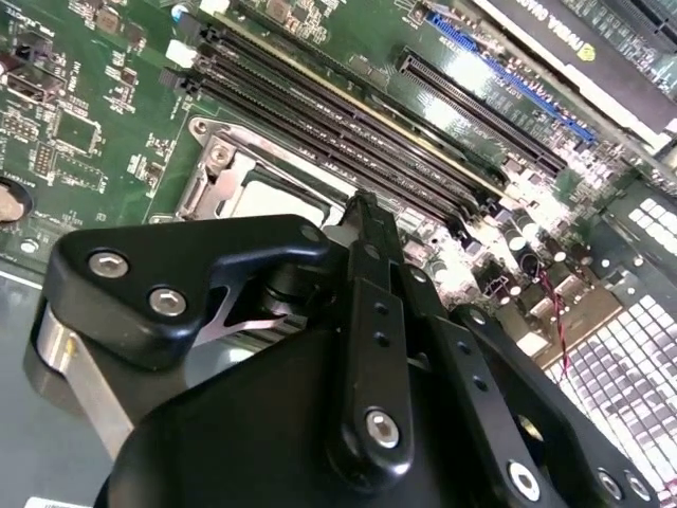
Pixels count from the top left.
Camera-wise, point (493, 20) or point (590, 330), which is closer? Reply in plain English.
Looking at point (493, 20) and point (590, 330), the camera sits closer to point (493, 20).

